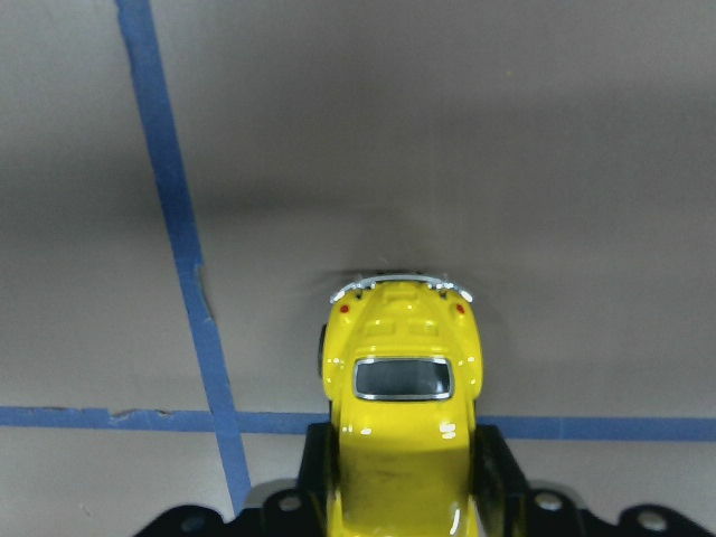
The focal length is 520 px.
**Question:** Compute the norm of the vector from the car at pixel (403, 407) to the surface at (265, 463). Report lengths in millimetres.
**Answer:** 94

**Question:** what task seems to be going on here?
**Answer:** picking up or placing a toy car

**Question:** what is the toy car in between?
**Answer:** the toy car is between the two black gripper fingers.

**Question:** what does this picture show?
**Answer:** a yellow toy car is between the dark fingers of a gripper, above a grey surface marked with crossing strips of blue tape.

